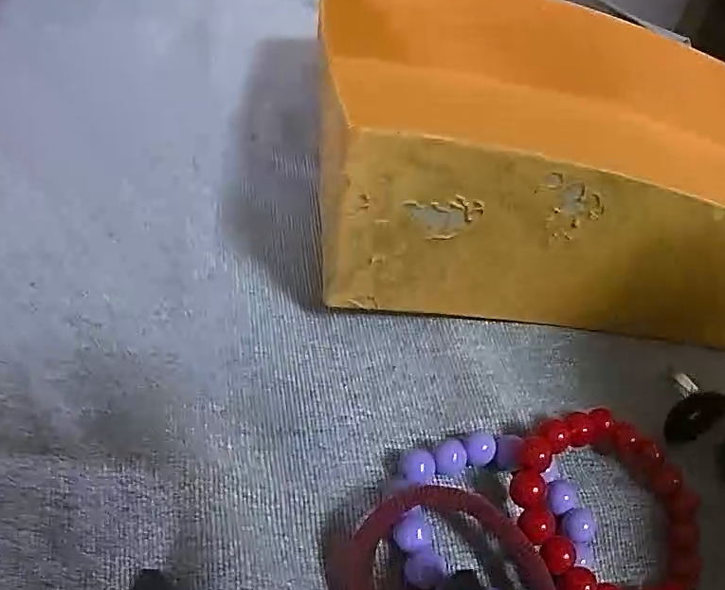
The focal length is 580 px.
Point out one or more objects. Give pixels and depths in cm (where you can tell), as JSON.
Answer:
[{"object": "purple bead bracelet", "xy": [445, 455]}, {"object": "dark red bangle", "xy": [369, 589]}, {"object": "open orange box", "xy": [492, 227], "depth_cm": 15.4}, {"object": "red bead bracelet", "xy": [663, 512]}]

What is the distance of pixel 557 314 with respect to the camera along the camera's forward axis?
0.592 feet

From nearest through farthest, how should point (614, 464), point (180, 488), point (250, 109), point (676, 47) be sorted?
1. point (180, 488)
2. point (614, 464)
3. point (250, 109)
4. point (676, 47)

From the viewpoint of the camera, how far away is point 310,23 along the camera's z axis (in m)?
0.368

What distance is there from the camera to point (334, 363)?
16.8 centimetres

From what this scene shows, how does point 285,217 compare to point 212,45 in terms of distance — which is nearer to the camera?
point 285,217

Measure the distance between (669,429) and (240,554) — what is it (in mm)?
136

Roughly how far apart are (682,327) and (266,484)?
0.152 meters

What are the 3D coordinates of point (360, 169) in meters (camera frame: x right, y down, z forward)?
(0.000, -0.031, 0.139)

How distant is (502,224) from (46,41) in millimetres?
333

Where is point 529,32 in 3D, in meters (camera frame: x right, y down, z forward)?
(0.096, -0.154, 0.301)

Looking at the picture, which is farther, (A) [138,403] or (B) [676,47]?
(B) [676,47]

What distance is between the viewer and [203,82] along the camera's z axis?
285 millimetres

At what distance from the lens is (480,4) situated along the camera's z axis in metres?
0.289

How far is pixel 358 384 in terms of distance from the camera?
164 millimetres

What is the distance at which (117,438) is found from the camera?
0.139 metres

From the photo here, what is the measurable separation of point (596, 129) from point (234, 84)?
19.6cm

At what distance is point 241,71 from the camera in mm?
297
